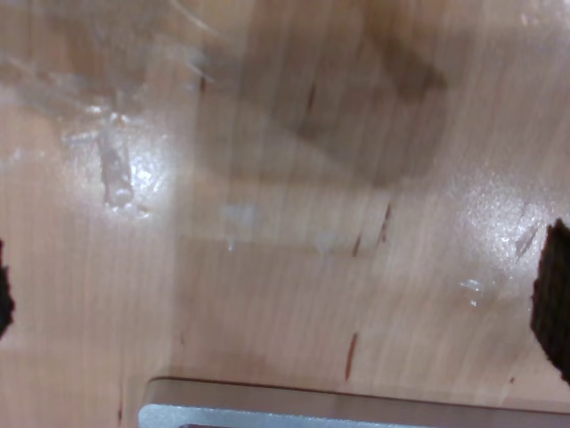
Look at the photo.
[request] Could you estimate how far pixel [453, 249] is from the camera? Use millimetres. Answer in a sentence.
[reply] From the viewpoint of this photo, pixel [453, 249] is 103 millimetres away.
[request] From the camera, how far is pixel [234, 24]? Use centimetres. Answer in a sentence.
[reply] From the lens, pixel [234, 24] is about 8.3 centimetres away.
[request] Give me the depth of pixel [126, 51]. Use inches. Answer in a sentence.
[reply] The distance between the lens and pixel [126, 51] is 3.3 inches.
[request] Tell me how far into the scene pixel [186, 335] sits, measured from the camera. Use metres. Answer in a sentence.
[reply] The estimated depth of pixel [186, 335] from the camera is 0.114 metres.
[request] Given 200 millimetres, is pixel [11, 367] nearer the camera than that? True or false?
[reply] true
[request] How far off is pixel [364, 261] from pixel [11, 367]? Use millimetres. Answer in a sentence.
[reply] The distance of pixel [11, 367] from pixel [364, 261] is about 80 millimetres.
